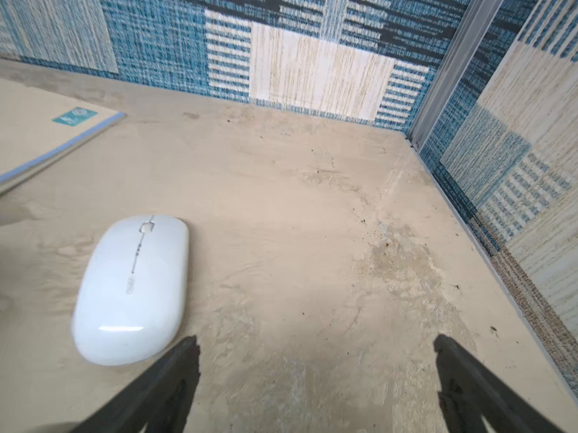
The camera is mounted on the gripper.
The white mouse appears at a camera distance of 151 millimetres.
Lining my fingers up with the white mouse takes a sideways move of 117 millimetres to the left.
